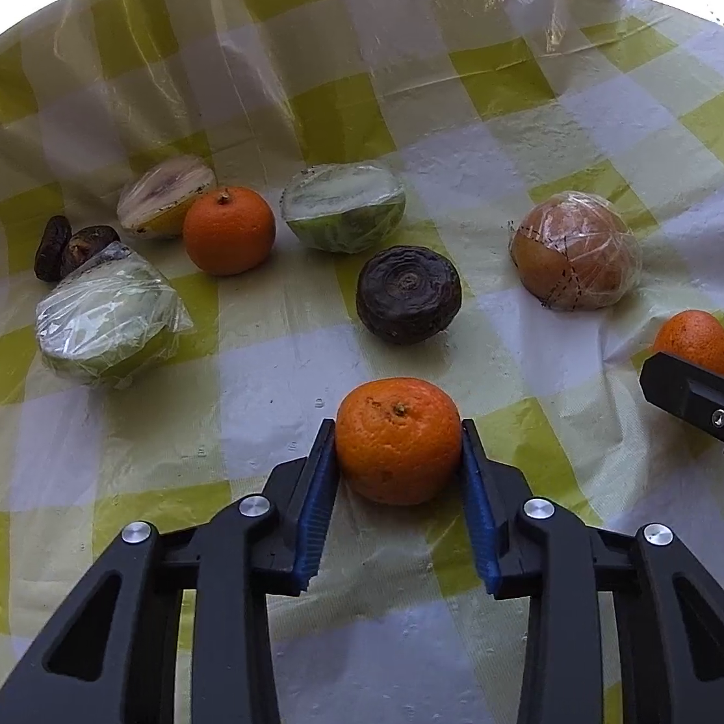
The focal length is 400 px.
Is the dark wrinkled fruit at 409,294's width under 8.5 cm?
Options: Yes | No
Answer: Yes
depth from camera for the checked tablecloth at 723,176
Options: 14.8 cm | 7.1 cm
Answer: 14.8 cm
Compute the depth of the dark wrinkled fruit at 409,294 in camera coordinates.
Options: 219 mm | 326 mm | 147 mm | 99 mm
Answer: 147 mm
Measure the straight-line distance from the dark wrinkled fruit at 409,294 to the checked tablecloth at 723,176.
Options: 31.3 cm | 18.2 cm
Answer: 18.2 cm
